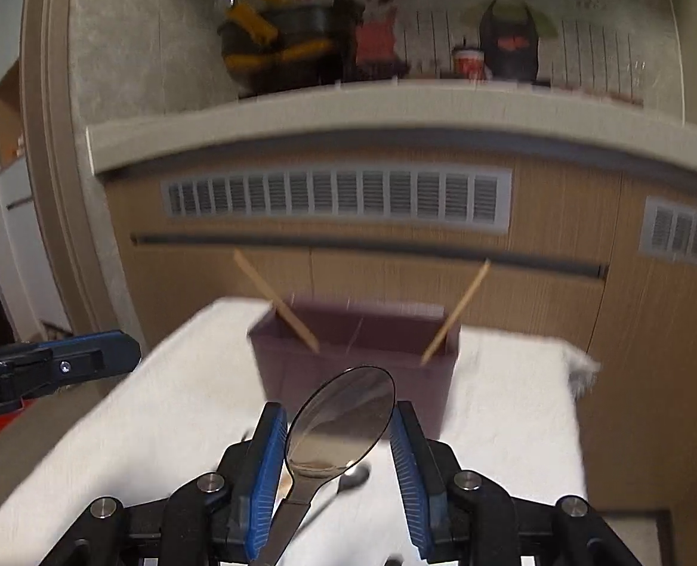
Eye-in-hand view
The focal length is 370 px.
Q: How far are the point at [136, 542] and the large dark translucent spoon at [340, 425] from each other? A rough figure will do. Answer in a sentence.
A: The 3D distance between the point at [136, 542] and the large dark translucent spoon at [340, 425] comes to 8 cm.
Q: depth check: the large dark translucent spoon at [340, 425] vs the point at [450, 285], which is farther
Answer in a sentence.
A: Depth comparison of the large dark translucent spoon at [340, 425] and the point at [450, 285]: the farther is the point at [450, 285].
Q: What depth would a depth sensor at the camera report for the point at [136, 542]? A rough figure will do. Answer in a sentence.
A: From the viewpoint of this photo, the point at [136, 542] is 6 cm away.
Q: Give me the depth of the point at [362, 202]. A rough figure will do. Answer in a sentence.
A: The distance between the lens and the point at [362, 202] is 50 cm.
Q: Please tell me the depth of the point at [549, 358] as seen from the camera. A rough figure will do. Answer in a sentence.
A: From the viewpoint of this photo, the point at [549, 358] is 43 cm away.
